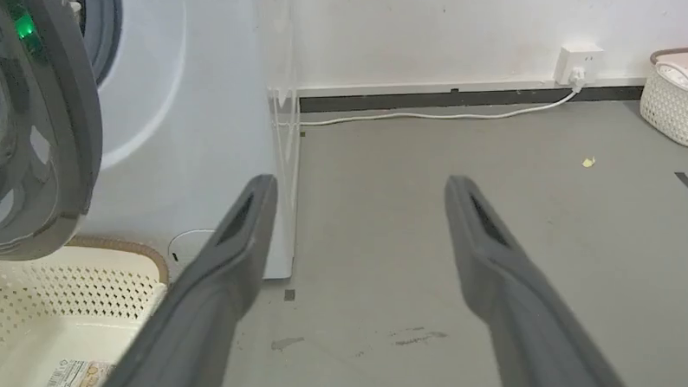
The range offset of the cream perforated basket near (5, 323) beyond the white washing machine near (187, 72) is 0.170 meters.
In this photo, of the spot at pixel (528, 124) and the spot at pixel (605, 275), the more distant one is the spot at pixel (528, 124).
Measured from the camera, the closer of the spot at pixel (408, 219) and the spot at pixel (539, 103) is the spot at pixel (408, 219).
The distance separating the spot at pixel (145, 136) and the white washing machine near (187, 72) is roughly 0.104 meters.
